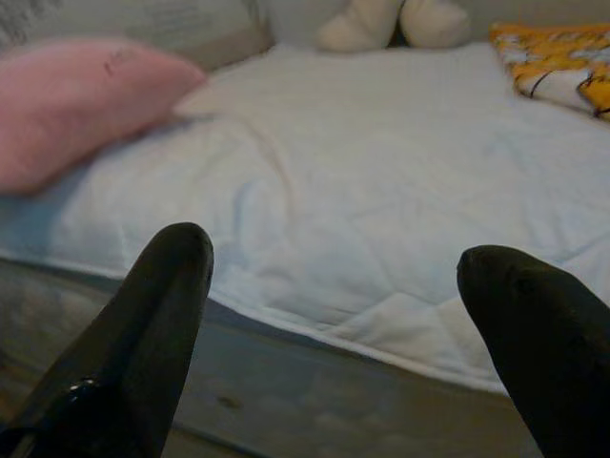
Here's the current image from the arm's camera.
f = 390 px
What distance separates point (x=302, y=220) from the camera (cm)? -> Approximately 40.3 centimeters.
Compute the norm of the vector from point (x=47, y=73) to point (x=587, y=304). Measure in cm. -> Roughly 61.4 centimeters in a straight line.
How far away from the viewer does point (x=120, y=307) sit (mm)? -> It's about 66 millimeters away.
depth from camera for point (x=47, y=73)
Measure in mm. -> It's roughly 499 millimeters from the lens.
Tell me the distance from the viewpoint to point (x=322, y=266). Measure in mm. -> Somewhere near 361 millimeters.
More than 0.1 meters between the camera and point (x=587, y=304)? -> No
